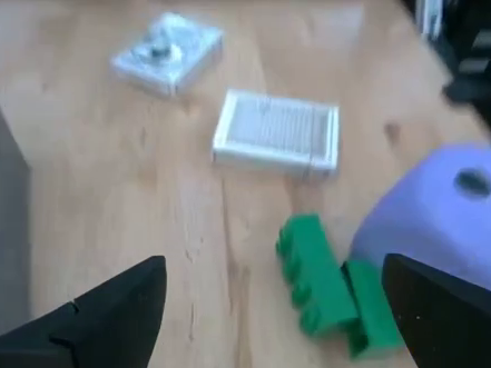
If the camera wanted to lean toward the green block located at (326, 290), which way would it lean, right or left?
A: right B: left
A
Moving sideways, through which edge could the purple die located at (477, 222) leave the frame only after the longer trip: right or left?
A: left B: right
A
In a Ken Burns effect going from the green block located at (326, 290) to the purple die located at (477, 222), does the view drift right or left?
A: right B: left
A
